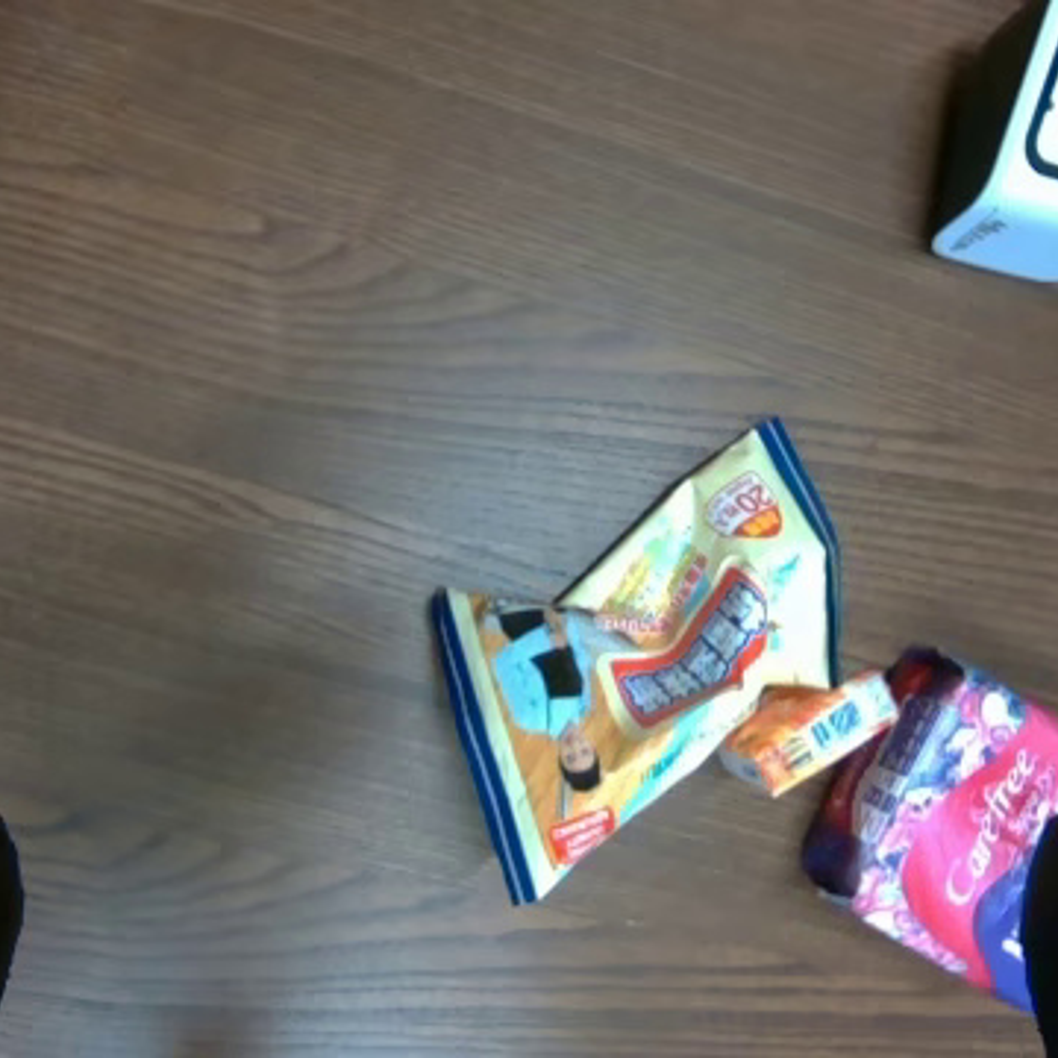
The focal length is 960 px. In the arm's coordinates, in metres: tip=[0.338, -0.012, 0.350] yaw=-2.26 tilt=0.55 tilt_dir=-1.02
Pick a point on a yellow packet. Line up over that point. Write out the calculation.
Yellow packet: pixel (603, 680)
Where the gripper would land: (353, 645)
Gap right in the image ≈ 0.107 m
Gap up in the image ≈ -0.013 m
Image right, in the arm's axes = (cos(yaw), sin(yaw)) = (cos(-2.26), sin(-2.26)) = (-0.636, -0.772)
Image up, in the arm's axes = (-sin(yaw), cos(yaw)) = (0.772, -0.636)
Move = gap right × image right + gap up × image up = 0.107 × (-0.636, -0.772) + (-0.013) × (0.772, -0.636) = (-0.078, -0.074) m
Goal = tip + move = (0.338, -0.012) + (-0.078, -0.074) = (0.260, -0.086) m
Length of the move = √((-0.078)² + (-0.074)²) = 0.108 m
Lined up to begin with (within 0.02 m)? 0.108 ≥ 0.02, so no
